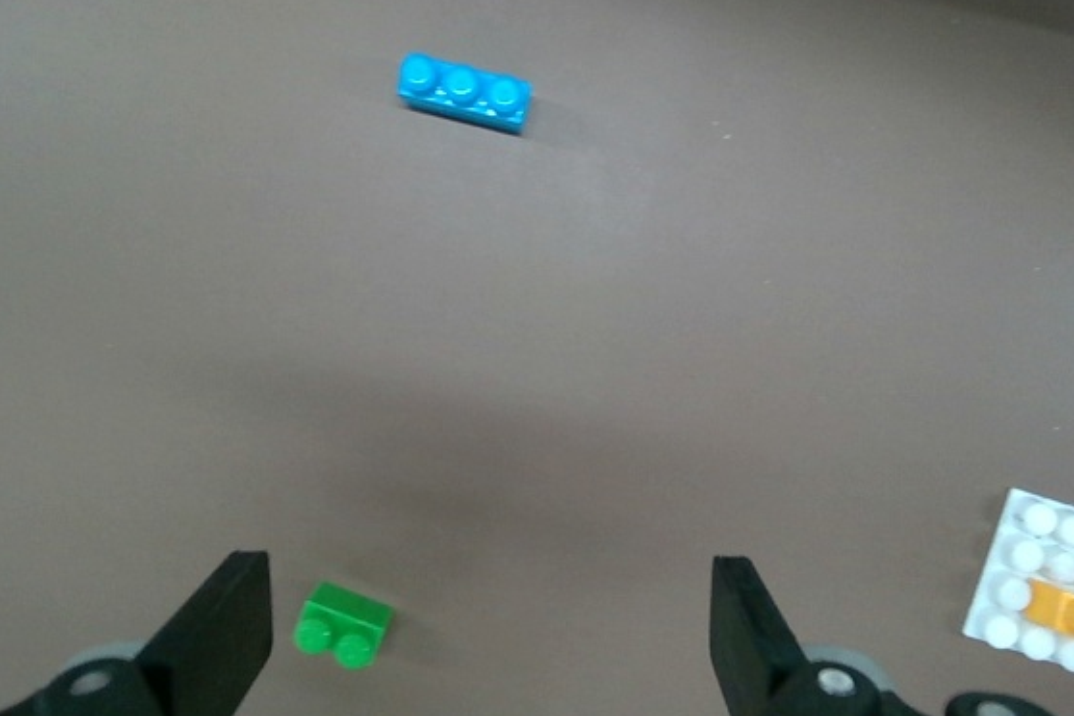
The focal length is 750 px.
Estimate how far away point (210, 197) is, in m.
0.58
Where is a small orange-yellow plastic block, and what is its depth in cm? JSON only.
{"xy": [1059, 609], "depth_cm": 58.0}
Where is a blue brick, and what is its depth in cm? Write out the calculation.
Pixel: (455, 89)
Opposite edges: (399, 77), (526, 108)
Apparent size = √((526 − 399)² + (108 − 77)²) = 131 px
Real size ≈ 9.4 cm
Depth = focal length × real size ÷ apparent size = 750 × 9.4 ÷ 131 = 53.8 cm
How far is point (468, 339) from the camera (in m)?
0.59
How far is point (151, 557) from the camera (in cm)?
59.3
